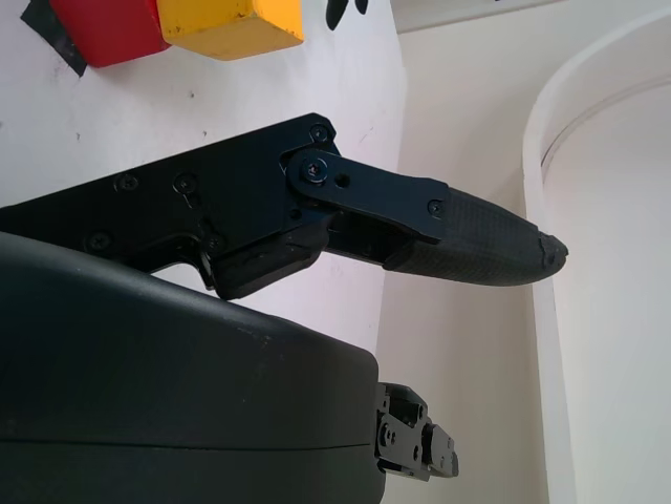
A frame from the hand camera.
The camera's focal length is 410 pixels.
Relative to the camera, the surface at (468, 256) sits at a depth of 99 mm.
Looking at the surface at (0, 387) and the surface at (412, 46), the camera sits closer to the surface at (0, 387).
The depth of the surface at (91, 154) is 191 mm.
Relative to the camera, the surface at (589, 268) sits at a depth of 707 mm.
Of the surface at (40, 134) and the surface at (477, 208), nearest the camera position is the surface at (477, 208).
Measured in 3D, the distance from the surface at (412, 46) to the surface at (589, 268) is 687 mm.
